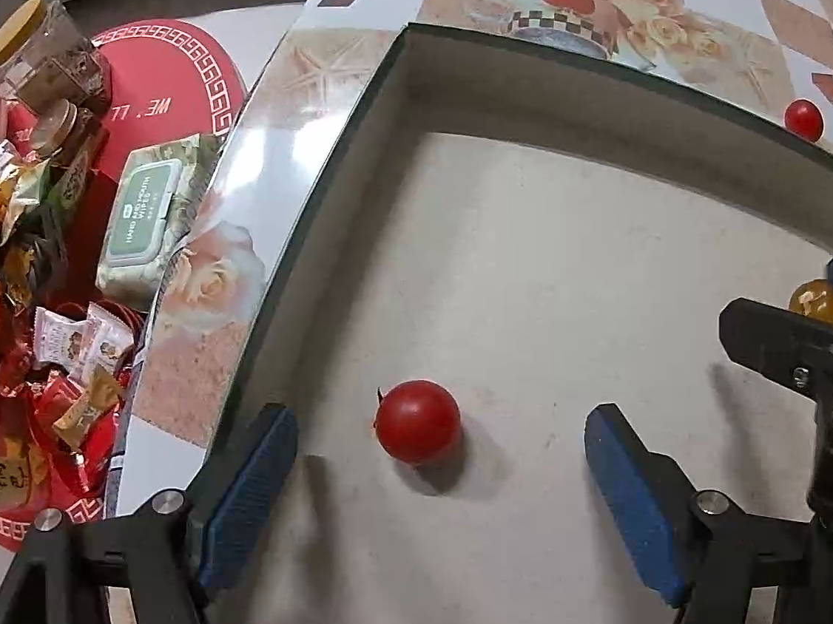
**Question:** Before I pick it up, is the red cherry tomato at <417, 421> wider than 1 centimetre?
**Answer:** Yep.

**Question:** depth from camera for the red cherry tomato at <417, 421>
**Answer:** 11.1 centimetres.

